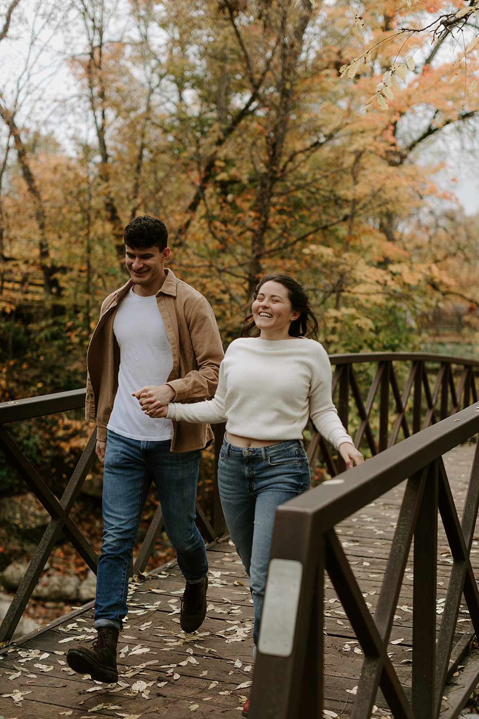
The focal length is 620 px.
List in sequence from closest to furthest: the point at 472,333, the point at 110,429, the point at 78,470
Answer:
the point at 110,429 < the point at 78,470 < the point at 472,333

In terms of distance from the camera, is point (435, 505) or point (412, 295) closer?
point (435, 505)

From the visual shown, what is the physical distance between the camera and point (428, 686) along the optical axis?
2094 millimetres

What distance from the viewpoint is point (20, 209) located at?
9.79 m

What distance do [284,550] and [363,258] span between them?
28.8ft

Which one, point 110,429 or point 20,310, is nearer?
point 110,429

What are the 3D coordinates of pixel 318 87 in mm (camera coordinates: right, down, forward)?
(1046, -3592, 8273)

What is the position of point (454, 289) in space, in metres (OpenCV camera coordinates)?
(6.45, -2.09, 18.72)

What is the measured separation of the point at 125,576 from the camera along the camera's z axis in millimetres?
2523

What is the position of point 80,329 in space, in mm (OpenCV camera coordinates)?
(-2604, -497, 10242)

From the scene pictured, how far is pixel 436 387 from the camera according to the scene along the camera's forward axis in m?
8.36

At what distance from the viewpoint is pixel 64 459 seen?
11.3m

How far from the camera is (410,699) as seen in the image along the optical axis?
2.53m

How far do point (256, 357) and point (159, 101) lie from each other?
346 inches

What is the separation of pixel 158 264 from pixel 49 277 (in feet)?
29.2

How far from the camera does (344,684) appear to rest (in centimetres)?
256

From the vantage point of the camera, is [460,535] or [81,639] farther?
[81,639]

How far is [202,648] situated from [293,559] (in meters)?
1.95

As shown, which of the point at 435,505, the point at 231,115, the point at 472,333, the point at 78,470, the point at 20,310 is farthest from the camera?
the point at 472,333

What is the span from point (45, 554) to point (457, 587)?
1912mm

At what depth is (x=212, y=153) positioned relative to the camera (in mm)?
9188

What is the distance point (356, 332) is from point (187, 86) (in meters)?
4.84

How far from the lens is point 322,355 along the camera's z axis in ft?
7.80
